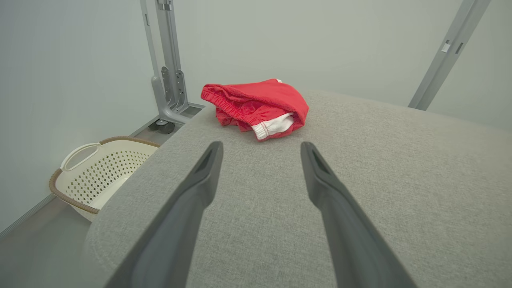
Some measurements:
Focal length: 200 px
For the log: distance between the basket and the garment in inches? Just the number. 23.5
What's the distance to the basket from the camera position in inches? Just the number. 23.6
